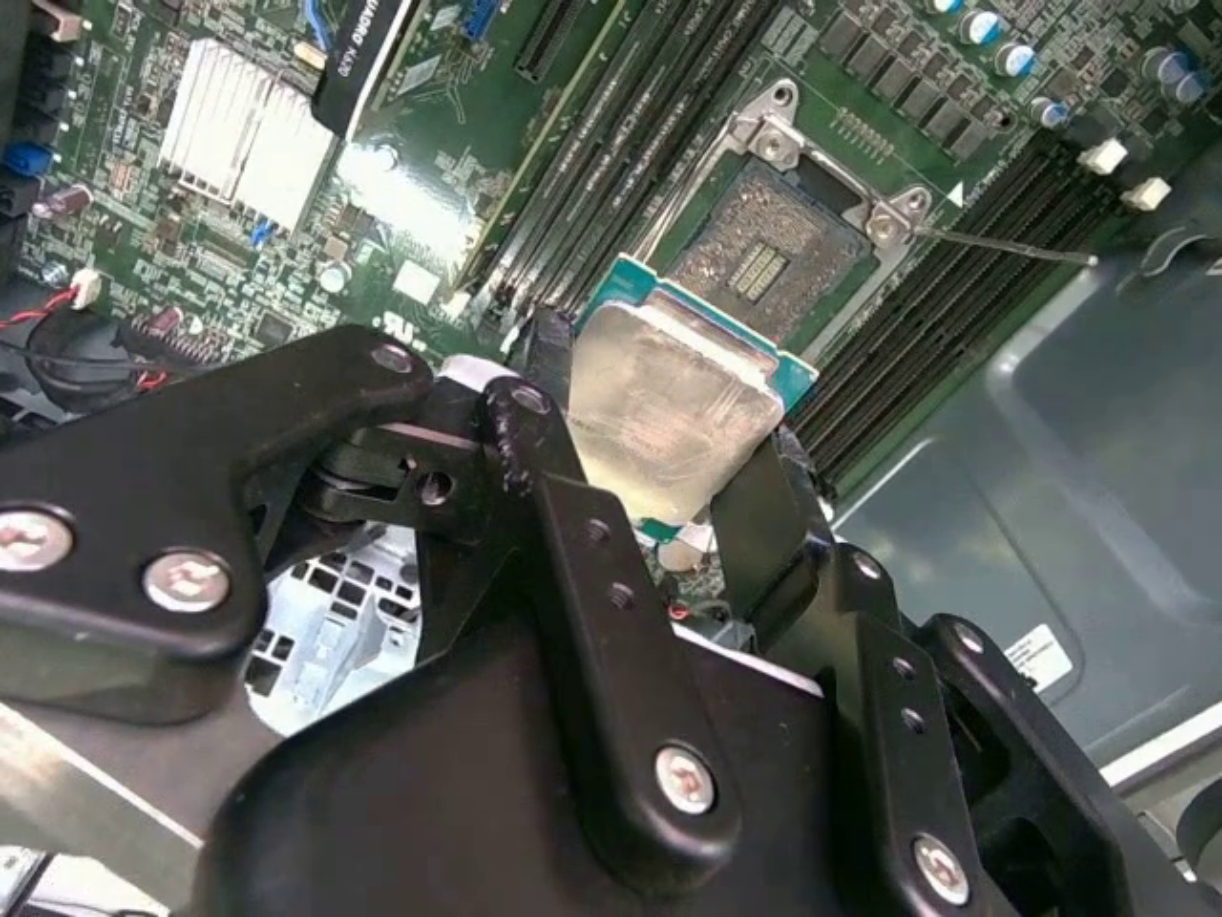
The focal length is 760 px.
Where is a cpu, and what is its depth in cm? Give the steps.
Position in the image: (669, 405)
Endpoints: (571, 348), (747, 459)
Span in the image = √((747 − 571)² + (459 − 348)²) = 208 px
True span ≈ 4.2 cm
Distance = focal length × true span / span in the image = 760 × 4.2 / 208 = 15.3 cm
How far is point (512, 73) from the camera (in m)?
0.225
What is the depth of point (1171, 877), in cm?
8.3
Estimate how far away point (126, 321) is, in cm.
27.1
